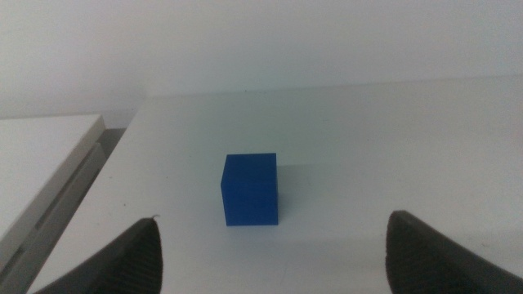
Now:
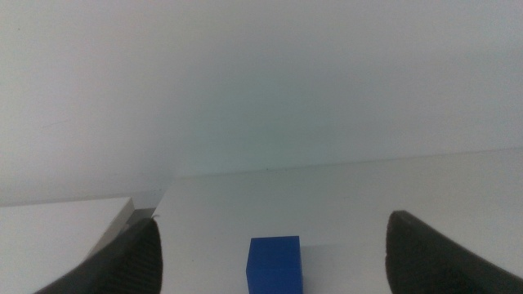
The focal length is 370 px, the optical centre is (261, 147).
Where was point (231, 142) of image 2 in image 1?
[207, 59]
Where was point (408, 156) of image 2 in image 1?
[390, 79]
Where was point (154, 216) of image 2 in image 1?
[125, 134]
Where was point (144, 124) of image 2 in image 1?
[110, 35]
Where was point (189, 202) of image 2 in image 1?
[162, 122]
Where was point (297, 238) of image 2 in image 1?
[273, 155]
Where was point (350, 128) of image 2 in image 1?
[334, 47]
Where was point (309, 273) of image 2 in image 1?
[285, 191]
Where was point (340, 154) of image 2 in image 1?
[321, 75]
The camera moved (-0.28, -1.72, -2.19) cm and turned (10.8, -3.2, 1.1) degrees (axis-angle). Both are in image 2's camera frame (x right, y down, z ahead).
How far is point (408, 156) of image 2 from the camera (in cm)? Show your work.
Same point in image 1: (390, 79)
Lens distortion: small
Without the rotation = (390, 79) rotated by (-10.8, 3.2, -1.1) degrees = (411, 146)
Parallax in y = 146 − 156 = -10 px
Pixels from centre = 146 − 147 = -1 px
Depth = (focal length × move down − pixels from centre × move ahead) / parallax = (370 × (-1.72) − (-1) × (-2.19)) / (-10) = (-636.4 − 2.19) / (-10) = -638.59 / (-10) = 63.9 cm
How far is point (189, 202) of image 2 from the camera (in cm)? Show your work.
Same point in image 1: (162, 122)
Lens distortion: small
Without the rotation = (162, 122) rotated by (-10.8, 3.2, -1.1) degrees = (184, 194)
Parallax in y = 194 − 202 = -8 px, too small to triangulate
Estimated depth ≈ 57.8 cm
